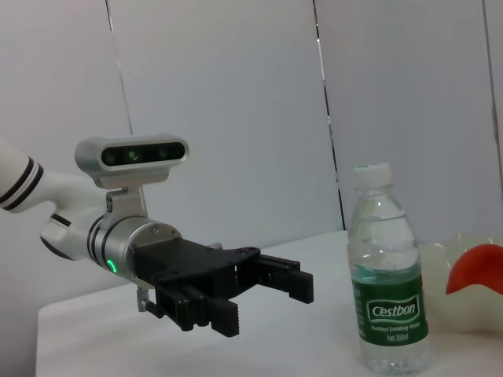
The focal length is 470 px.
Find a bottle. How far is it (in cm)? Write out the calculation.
Location: (385, 265)
Endpoints: (351, 274), (420, 265)
Size in pixels = √((420 - 351)² + (274 - 265)²) = 70 px
Real size ≈ 5.6 cm
Depth = focal length · real size / size in pixels = 470 · 5.6 / 70 = 37.6 cm
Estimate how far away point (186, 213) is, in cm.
90.4
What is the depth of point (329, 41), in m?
0.951
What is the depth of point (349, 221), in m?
1.011
